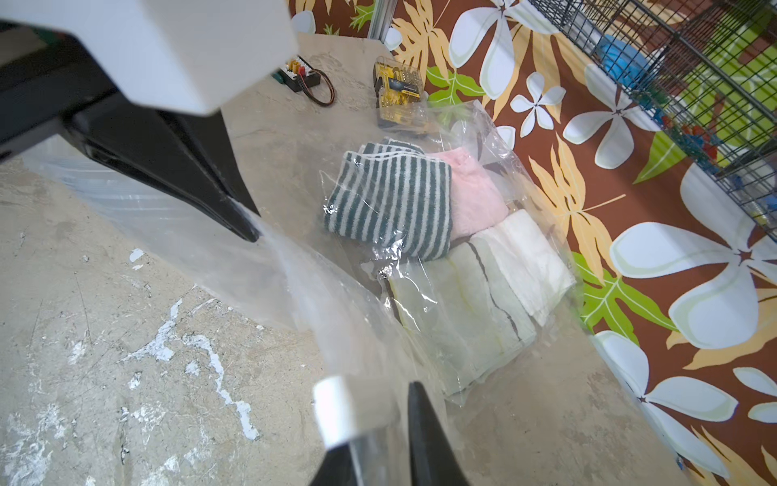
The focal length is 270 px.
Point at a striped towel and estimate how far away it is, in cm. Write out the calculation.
Pixel: (387, 206)
Opposite edges: (336, 184), (451, 215)
Apparent size = √((451 - 336)² + (215 - 184)²) = 119 px
True size ≈ 17.6 cm
Depth = focal length × true size / apparent size = 270 × 17.6 / 119 = 39.9 cm
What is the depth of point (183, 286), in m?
0.31
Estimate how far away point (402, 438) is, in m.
0.08
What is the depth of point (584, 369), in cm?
44.9
